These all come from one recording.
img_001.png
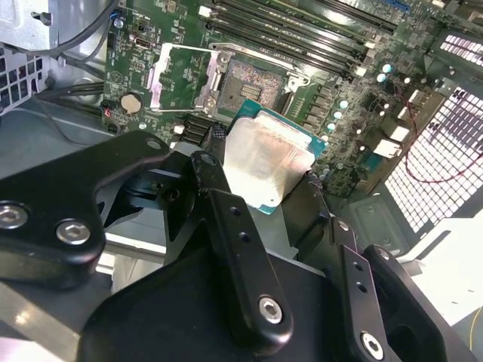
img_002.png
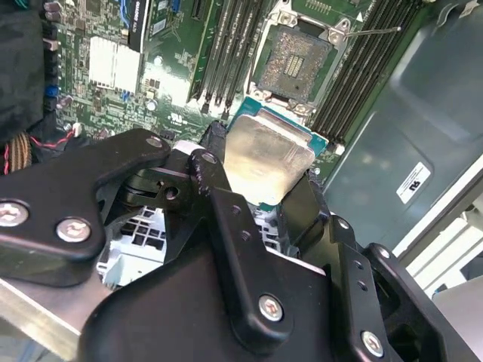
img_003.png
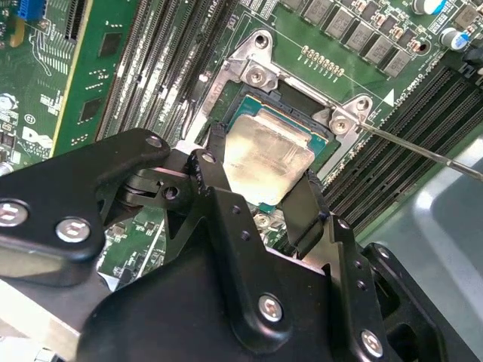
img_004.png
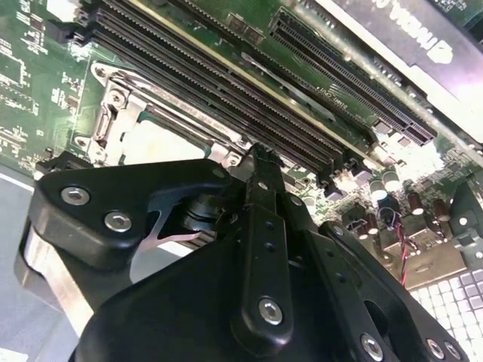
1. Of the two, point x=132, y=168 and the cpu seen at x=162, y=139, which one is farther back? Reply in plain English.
Farther: the cpu seen at x=162, y=139
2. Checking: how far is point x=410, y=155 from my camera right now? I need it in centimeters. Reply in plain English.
I'd say 15.5 centimeters.
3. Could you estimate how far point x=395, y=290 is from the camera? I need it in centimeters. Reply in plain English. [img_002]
Maybe 9.9 centimeters.
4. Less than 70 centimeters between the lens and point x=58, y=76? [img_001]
yes
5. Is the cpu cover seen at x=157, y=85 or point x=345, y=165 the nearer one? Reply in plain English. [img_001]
The cpu cover seen at x=157, y=85 is closest.
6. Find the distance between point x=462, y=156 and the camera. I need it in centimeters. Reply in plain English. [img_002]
18.4 centimeters.
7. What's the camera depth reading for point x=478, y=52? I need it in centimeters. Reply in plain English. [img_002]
Somewhere near 19.8 centimeters.
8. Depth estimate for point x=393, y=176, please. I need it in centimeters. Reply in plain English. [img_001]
I'd estimate 30.7 centimeters.
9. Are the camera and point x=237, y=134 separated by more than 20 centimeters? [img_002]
no
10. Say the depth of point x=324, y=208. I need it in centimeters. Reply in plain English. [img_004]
About 19.3 centimeters from the camera.
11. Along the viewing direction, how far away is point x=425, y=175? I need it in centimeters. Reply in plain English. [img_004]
Looks like 16.3 centimeters.
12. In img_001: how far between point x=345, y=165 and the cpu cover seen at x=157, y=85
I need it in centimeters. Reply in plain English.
roughly 22.5 centimeters
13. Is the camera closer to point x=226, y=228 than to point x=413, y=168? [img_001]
yes
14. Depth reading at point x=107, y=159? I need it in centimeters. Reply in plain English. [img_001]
I'd say 8.6 centimeters.
